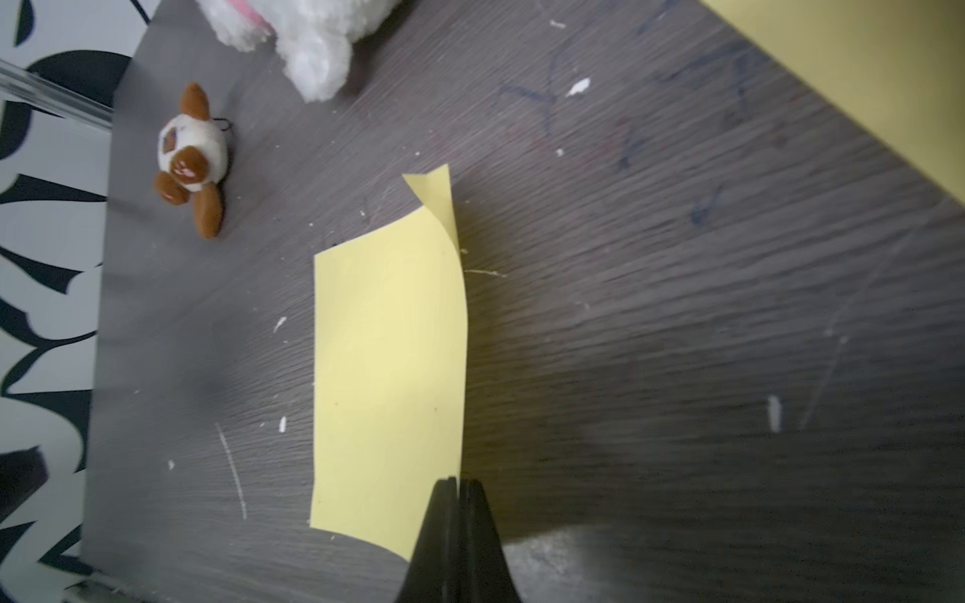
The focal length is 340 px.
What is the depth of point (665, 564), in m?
0.097
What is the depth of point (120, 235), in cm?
54.3
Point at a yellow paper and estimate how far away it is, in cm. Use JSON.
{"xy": [390, 290], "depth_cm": 16.4}
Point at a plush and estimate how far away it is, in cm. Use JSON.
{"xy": [192, 145], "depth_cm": 27.2}
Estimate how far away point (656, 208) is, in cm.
10.6
